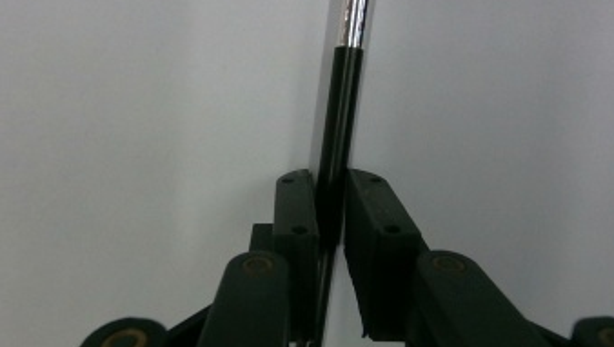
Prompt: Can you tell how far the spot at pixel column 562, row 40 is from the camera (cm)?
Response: 10.6 cm

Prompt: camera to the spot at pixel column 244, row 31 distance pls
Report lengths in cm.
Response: 10.5 cm

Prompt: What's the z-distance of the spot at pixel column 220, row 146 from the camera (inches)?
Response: 4.3 in

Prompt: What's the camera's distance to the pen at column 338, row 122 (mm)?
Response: 103 mm

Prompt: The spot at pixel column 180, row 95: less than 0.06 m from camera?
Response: No

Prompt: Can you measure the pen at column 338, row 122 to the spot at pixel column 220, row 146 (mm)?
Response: 33 mm

